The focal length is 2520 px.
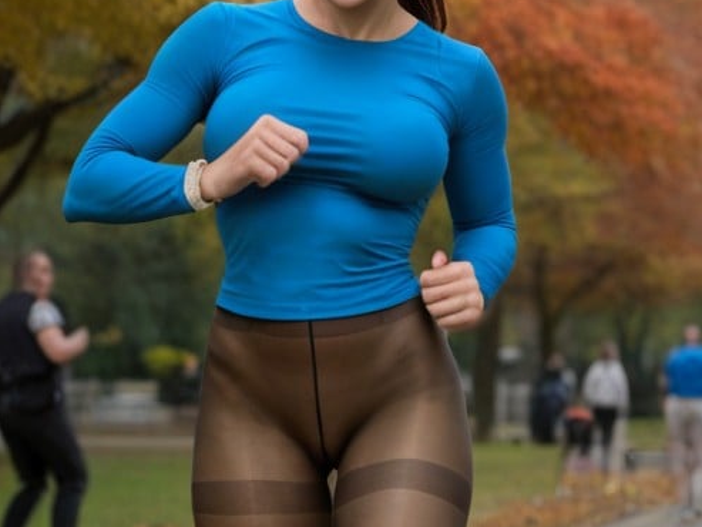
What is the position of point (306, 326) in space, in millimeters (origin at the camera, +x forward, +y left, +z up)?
(4276, 75, -107)

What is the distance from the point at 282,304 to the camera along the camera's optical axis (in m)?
4.29

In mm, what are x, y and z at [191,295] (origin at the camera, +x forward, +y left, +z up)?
(56660, 3573, -721)

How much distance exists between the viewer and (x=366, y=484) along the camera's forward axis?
425 cm

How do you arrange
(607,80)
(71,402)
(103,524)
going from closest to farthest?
(103,524)
(607,80)
(71,402)

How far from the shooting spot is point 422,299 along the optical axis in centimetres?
436

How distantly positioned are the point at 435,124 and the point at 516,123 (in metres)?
31.0

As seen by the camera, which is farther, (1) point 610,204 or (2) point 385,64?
(1) point 610,204

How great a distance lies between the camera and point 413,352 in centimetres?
431

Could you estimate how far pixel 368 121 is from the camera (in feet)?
13.9

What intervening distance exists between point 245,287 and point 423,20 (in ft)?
1.98

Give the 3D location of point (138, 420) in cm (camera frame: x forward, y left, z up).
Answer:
(6067, 510, -378)

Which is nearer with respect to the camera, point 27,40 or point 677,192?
point 27,40

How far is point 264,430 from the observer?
433cm

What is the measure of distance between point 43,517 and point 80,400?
41422 mm

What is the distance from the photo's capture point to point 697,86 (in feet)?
152

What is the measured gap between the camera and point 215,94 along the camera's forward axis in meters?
4.43

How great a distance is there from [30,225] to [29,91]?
58.3 ft

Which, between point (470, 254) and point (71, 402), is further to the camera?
point (71, 402)

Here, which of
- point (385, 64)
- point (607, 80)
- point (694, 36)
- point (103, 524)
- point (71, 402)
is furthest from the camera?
point (71, 402)

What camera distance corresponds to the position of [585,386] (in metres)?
31.3

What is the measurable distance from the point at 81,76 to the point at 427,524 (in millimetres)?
27025

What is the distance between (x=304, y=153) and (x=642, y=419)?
230ft
